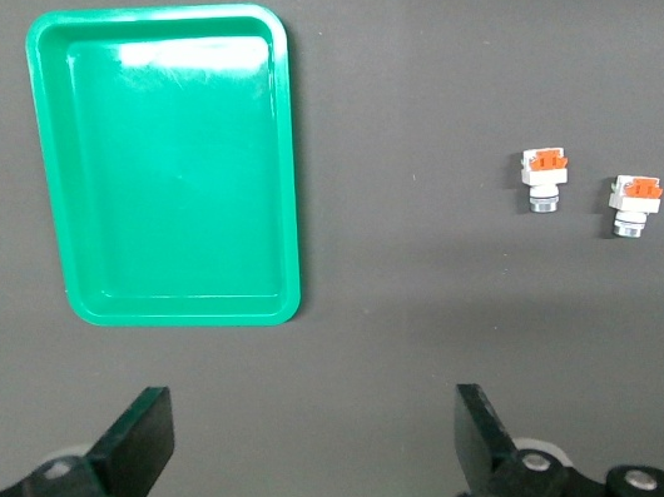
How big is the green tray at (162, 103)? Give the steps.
Real size ≈ 33.2 cm
Edges: (155, 8), (171, 324)
Size in the image = √((171 - 155)² + (324 - 8)²) = 316 px
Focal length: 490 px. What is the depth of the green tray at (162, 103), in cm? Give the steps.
Distance from the camera = focal length · real size / size in the image = 490 · 33.2 / 316 = 51.5 cm
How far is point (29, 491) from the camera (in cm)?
9.9
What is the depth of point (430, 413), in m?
0.58
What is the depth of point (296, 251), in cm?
51.6
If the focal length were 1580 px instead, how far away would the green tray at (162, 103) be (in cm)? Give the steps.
Distance from the camera = focal length · real size / size in the image = 1580 · 33.2 / 316 = 166.0 cm
